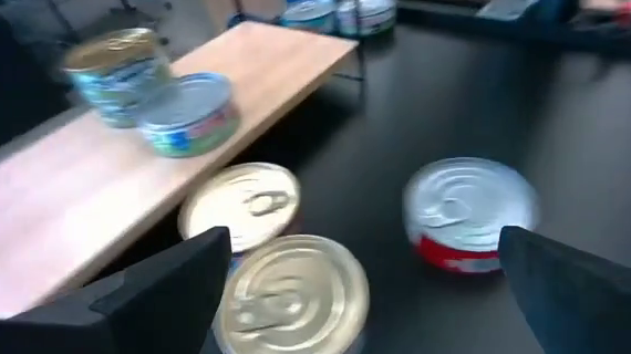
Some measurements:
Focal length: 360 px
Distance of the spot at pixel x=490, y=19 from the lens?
47.1 cm
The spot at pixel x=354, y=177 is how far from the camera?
33.5 cm
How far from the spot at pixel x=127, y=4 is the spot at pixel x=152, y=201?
364.4 cm
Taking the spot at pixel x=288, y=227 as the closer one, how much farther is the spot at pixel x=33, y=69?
209.2 cm
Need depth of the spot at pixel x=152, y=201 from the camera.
29.3 cm
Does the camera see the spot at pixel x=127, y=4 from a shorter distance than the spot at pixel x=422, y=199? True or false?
false
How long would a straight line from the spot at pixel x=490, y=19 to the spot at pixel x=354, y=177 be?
32.4 cm
